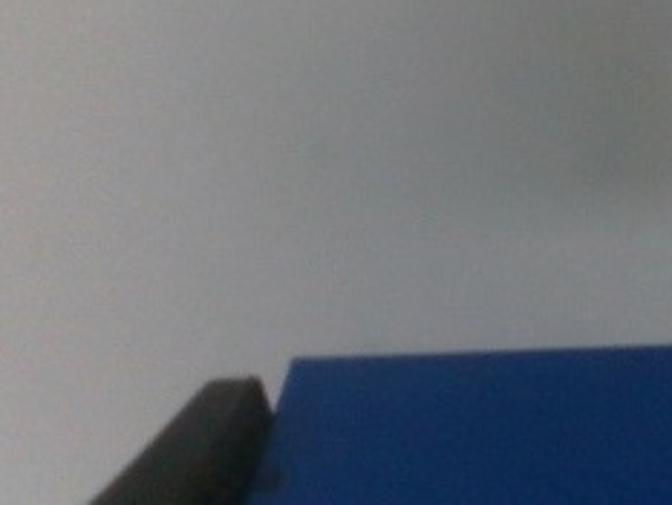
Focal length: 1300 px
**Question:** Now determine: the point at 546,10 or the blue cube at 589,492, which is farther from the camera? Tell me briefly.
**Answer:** The point at 546,10 is further.

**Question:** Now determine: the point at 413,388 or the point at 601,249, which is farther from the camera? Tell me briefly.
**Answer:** The point at 601,249 is further.

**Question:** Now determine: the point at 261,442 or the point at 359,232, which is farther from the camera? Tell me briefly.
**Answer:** The point at 359,232 is further.

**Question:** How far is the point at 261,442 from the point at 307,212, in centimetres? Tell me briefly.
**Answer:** About 5.0 centimeters, straight-line.

